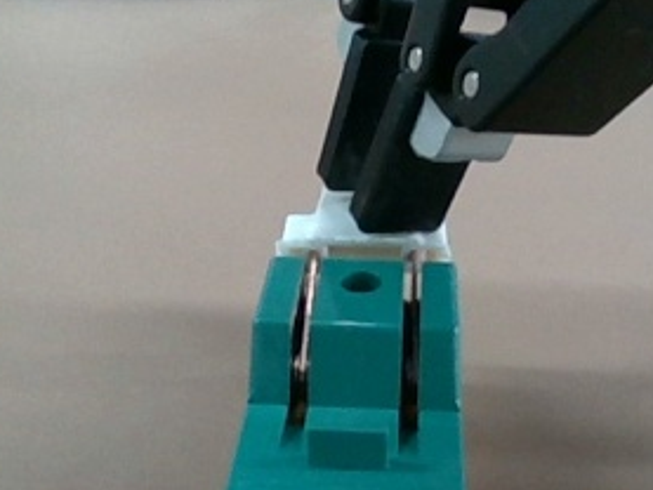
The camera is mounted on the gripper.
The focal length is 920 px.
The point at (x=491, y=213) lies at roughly 32 cm from the camera.
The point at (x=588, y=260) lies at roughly 29 cm from the camera.
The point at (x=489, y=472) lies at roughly 20 cm from the camera.
